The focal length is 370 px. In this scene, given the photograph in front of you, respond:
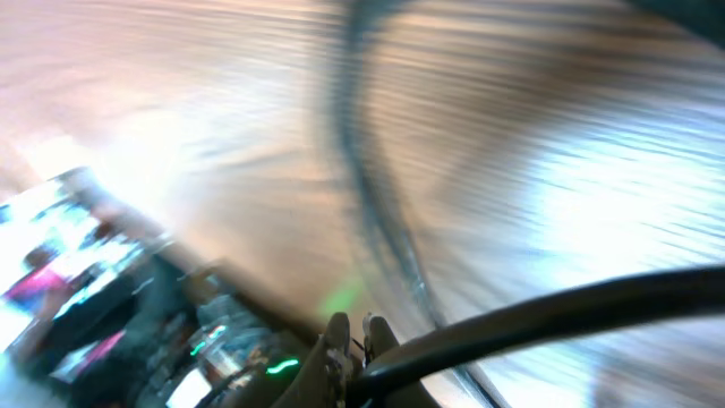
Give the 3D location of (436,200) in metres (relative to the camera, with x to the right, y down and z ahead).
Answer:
(0.025, -0.002, 0.125)

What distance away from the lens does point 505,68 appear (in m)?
0.084

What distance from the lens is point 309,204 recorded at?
184mm

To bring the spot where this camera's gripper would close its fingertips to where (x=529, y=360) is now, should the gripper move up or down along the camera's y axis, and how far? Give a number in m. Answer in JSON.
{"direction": "down", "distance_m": 0.030}

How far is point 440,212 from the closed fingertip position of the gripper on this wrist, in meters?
0.053

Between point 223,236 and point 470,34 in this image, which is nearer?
point 470,34

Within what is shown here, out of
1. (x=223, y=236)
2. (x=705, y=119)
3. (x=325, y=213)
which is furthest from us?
(x=223, y=236)

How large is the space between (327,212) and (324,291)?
90 millimetres

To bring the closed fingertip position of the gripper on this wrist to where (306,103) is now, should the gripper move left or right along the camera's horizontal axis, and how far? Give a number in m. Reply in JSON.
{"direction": "left", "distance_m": 0.020}

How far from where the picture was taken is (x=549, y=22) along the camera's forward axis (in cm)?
7.3

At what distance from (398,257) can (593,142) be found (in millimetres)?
97

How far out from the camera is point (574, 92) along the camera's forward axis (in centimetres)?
7.8

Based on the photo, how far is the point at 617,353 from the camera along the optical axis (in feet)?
0.383

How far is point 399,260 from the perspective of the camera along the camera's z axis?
16.5 centimetres

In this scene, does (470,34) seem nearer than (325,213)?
Yes

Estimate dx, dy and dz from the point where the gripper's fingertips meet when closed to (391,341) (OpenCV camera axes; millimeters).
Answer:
(7, -5, -18)

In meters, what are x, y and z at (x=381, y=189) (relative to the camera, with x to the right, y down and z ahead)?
(0.007, -0.006, 0.141)

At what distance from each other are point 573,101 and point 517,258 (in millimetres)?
56

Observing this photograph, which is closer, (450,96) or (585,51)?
(585,51)

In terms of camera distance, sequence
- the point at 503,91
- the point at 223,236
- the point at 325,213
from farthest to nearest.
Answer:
1. the point at 223,236
2. the point at 325,213
3. the point at 503,91

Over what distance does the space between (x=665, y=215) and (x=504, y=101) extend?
0.044m

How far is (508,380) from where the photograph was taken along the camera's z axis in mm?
171

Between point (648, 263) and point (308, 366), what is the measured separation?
3.40 inches

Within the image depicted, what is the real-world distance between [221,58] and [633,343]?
0.180 metres

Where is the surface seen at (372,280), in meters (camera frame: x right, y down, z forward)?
(0.004, 0.040, 0.194)

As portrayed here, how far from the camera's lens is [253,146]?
18.4 centimetres

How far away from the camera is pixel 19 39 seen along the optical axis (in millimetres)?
346
